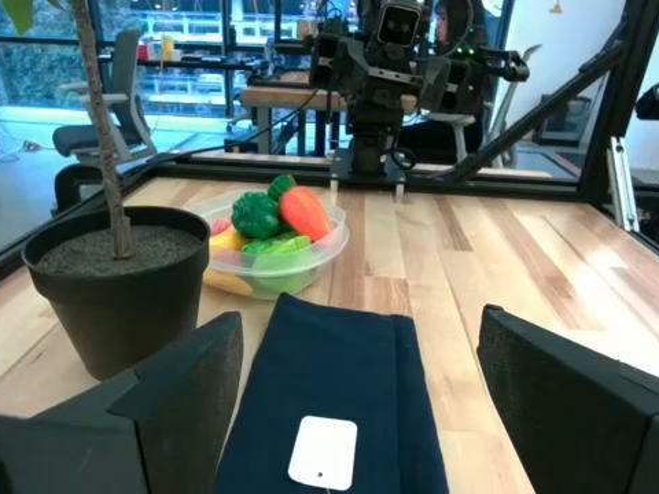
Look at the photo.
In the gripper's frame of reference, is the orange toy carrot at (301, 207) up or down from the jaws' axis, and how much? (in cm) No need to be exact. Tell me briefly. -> You'd move 6 centimetres down.
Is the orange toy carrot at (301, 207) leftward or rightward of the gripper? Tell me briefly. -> The answer is left.
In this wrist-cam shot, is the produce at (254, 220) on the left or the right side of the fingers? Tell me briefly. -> Left, I think.
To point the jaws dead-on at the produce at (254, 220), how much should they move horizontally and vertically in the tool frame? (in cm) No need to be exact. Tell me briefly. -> Move 7 centimetres left and 7 centimetres down.
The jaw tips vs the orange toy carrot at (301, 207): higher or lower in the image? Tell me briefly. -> In the image, the jaw tips appear lower than the orange toy carrot at (301, 207).
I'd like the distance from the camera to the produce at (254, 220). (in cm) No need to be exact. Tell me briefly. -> 44 centimetres.
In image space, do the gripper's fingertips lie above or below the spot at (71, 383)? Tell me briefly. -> In the image, the gripper's fingertips are above the spot at (71, 383).
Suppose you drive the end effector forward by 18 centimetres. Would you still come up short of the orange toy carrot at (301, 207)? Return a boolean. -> True
